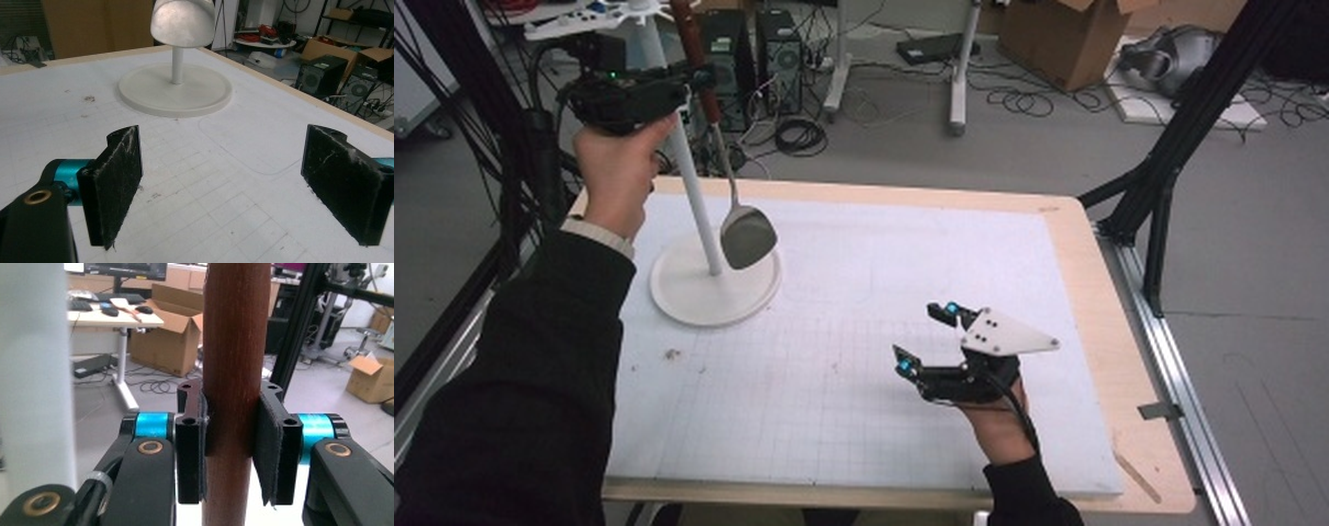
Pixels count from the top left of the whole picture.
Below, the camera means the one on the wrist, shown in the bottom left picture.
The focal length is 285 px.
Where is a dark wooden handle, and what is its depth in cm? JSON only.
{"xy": [236, 364], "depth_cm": 8.7}
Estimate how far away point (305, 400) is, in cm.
251.8
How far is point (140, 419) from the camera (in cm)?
8.8
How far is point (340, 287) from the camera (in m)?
1.183
